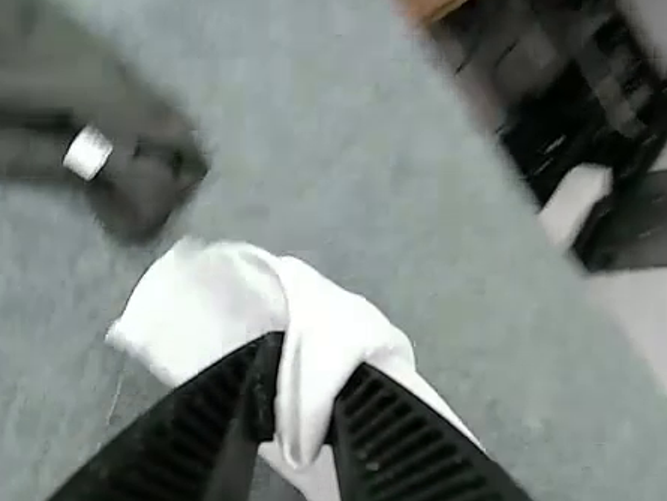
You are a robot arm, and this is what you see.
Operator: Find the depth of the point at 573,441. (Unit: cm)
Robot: 45.3 cm
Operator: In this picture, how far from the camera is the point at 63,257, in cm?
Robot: 32.4 cm
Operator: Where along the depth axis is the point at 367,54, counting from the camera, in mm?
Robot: 431 mm
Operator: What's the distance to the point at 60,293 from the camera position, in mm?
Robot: 321 mm
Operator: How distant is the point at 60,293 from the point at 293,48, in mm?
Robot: 195 mm
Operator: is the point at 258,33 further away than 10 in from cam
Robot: yes
